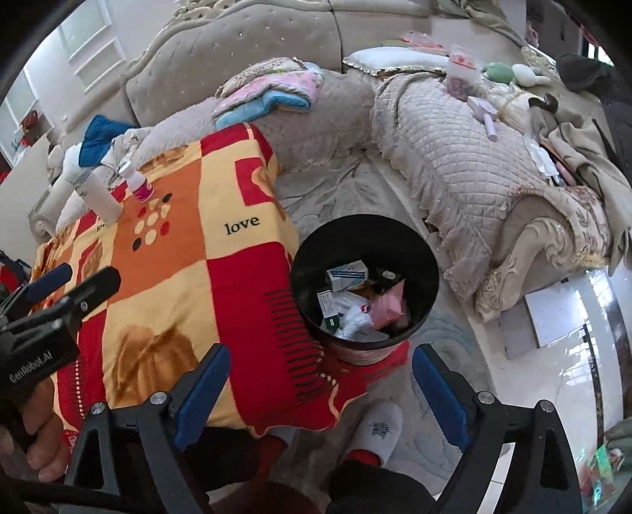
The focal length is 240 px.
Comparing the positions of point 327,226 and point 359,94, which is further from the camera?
point 359,94

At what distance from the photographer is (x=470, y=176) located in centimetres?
54.9

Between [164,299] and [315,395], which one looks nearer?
[315,395]

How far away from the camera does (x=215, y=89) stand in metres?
1.094

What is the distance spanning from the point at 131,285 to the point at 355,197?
92.8 centimetres

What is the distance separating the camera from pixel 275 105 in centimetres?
84.2

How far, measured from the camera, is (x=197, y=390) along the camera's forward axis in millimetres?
79

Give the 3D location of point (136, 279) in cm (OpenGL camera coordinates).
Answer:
(-32.4, 0.3, -35.0)

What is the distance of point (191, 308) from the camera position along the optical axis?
11.74 inches

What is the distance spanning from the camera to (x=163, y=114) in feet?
3.667

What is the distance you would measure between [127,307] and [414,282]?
0.494m

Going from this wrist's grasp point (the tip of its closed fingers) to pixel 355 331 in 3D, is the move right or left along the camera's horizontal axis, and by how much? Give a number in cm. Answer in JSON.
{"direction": "right", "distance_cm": 6.1}

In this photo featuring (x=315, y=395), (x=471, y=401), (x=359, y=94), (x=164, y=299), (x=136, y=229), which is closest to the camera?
(x=471, y=401)

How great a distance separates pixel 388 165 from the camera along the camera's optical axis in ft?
3.530

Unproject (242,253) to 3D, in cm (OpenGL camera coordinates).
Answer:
(-10.7, 3.9, -33.3)

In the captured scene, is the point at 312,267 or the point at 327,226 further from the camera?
the point at 312,267

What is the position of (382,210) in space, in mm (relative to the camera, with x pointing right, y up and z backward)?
(274, 297, -976)

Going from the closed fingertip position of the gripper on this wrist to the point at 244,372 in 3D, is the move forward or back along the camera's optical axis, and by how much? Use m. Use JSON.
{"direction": "forward", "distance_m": 0.124}

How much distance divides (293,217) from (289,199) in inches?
4.66

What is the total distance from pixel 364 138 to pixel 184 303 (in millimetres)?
1170

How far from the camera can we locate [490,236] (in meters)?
0.535

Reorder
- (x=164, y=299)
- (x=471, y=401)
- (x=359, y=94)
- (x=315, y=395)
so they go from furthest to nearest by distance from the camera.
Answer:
(x=359, y=94), (x=164, y=299), (x=315, y=395), (x=471, y=401)

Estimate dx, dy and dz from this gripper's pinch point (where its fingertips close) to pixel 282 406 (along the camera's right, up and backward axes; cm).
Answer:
(-4.0, -10.1, -11.2)

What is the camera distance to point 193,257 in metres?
0.339

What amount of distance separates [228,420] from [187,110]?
1.621m

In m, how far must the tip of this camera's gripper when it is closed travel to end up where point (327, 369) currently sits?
0.184

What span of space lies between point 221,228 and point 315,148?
0.932m
